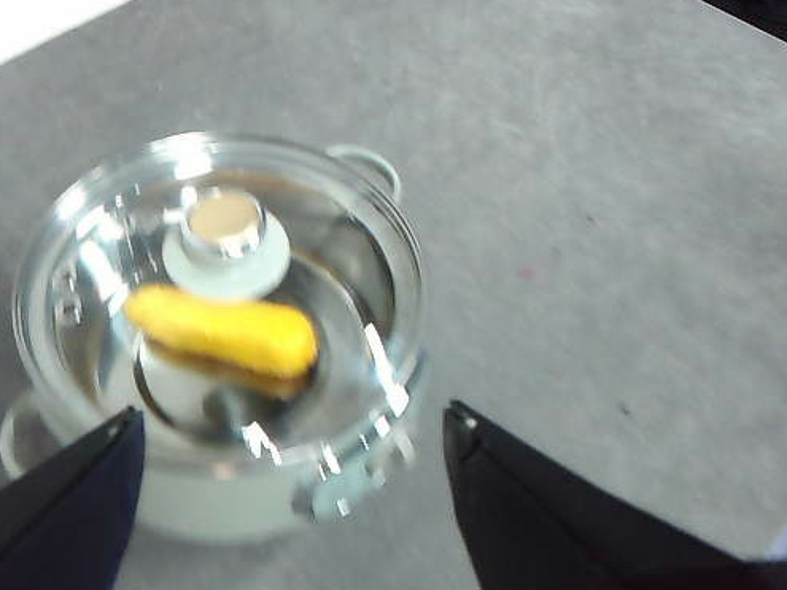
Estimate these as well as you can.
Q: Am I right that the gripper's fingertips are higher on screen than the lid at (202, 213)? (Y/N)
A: N.
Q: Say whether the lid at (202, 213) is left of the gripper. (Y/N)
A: Y
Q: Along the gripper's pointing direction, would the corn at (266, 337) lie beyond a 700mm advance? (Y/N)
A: N
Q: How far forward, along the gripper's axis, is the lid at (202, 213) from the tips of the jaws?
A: That'd be 26.3cm.
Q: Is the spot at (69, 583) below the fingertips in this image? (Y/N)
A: Y.
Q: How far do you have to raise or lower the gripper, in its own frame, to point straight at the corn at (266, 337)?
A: It's 13.2cm down in the gripper's frame.
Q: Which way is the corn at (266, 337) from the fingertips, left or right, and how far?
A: 1.8cm left, more or less.
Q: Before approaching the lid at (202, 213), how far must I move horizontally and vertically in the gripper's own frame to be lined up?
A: You'd move 4.9cm left and 3.0cm down.
